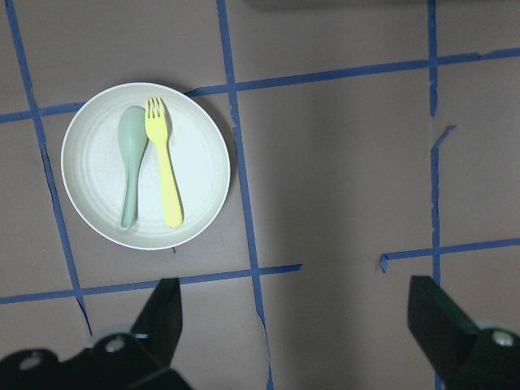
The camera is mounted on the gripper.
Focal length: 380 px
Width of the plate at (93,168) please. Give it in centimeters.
About 19.8 centimeters, judging by the image.
